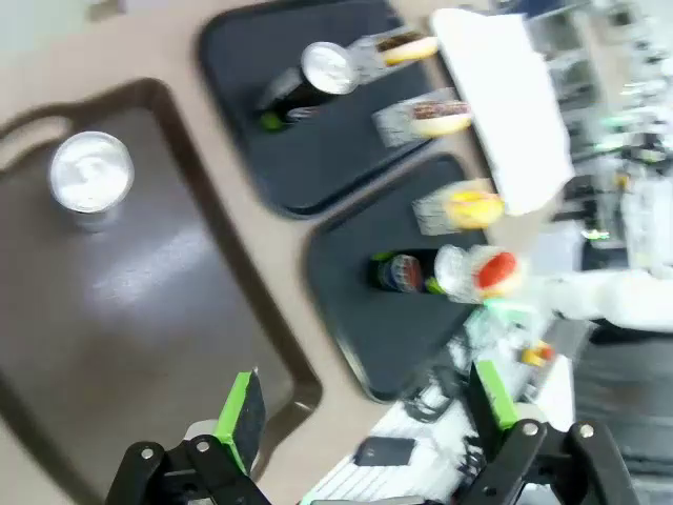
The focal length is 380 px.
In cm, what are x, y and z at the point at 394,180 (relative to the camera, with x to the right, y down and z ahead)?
(8.1, -10.7, 51.6)

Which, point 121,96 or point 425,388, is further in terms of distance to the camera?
point 425,388

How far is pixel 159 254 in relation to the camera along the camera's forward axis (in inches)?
12.96

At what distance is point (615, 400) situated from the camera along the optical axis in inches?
92.20

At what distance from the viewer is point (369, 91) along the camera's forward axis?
491 millimetres

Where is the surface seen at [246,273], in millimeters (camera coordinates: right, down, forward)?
(-89, 15, 372)

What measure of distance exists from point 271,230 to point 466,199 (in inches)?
10.80

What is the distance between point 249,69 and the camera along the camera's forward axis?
0.39 meters

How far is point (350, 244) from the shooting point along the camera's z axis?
0.47 m

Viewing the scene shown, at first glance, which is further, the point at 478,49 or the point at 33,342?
the point at 478,49

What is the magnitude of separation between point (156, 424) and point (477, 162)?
63.6cm

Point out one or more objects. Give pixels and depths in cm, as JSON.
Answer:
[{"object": "brown tray", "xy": [159, 305], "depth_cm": 32.7}, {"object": "lone upright can", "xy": [90, 175], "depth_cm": 19.7}]

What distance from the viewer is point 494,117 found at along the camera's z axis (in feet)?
2.11

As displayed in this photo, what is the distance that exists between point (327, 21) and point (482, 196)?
330 mm

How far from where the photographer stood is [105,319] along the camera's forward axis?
0.29m

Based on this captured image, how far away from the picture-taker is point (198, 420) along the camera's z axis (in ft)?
1.11

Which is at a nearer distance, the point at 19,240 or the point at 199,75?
the point at 19,240

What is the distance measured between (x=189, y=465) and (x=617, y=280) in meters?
0.95
